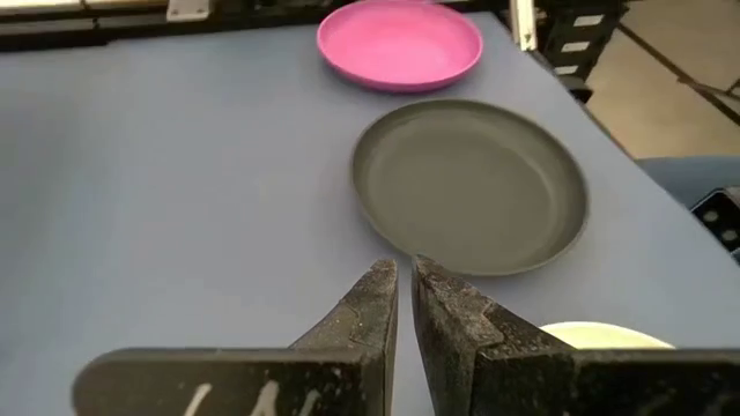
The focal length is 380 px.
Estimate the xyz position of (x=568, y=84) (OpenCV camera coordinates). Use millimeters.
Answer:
(227, -148, 434)

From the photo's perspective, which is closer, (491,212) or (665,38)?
(491,212)

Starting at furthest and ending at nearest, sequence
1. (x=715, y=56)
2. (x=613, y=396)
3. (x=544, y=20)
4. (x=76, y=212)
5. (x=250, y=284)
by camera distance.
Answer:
1. (x=715, y=56)
2. (x=544, y=20)
3. (x=76, y=212)
4. (x=250, y=284)
5. (x=613, y=396)

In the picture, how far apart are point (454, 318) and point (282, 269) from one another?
0.739ft

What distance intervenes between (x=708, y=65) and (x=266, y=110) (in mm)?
2390

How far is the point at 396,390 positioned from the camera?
0.228 m

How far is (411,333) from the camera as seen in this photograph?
249 millimetres

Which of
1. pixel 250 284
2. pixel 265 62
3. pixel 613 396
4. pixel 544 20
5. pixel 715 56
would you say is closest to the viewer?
pixel 613 396

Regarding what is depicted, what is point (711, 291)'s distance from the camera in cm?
27.0

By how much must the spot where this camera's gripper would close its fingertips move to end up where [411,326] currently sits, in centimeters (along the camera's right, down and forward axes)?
(1.5, 5.8, 14.2)

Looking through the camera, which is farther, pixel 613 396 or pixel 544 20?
pixel 544 20

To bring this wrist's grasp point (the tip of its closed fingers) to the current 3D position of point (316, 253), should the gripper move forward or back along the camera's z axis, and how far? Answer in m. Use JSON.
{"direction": "forward", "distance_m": 0.177}

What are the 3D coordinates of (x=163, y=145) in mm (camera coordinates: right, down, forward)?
(-200, -64, 355)

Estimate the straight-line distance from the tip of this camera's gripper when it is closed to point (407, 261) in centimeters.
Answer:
17.4

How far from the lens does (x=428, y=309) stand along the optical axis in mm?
85

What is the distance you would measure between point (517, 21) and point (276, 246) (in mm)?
436

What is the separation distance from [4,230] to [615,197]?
1.654ft

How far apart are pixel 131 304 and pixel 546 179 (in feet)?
1.111

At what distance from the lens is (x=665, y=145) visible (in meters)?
1.483

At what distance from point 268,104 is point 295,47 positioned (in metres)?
0.114

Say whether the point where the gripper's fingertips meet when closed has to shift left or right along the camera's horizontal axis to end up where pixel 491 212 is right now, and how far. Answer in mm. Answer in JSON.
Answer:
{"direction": "right", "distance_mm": 87}

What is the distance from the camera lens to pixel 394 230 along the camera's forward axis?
0.954ft

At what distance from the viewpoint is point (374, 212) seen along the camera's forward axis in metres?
0.298

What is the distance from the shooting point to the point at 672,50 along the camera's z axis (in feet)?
6.347

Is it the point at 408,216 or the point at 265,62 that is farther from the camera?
the point at 265,62

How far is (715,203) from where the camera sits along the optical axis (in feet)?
0.927

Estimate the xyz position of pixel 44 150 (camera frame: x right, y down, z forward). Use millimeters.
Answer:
(-307, -57, 346)
